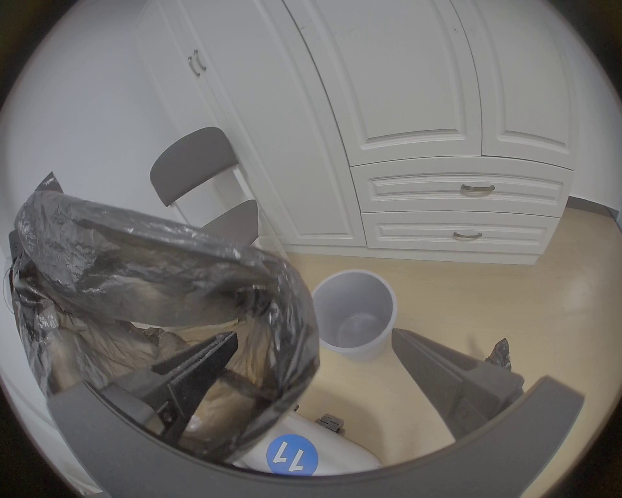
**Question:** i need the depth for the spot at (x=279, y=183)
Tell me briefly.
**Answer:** Around 0.665m.

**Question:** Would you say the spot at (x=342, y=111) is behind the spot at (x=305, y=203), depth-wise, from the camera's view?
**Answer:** no

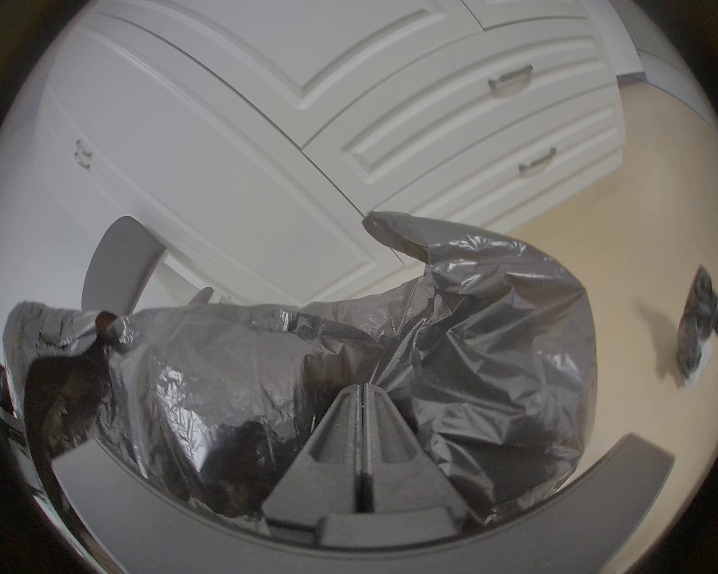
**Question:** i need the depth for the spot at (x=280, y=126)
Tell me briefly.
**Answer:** Around 0.258m.

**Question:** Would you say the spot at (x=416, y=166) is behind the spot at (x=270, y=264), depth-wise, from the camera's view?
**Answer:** no

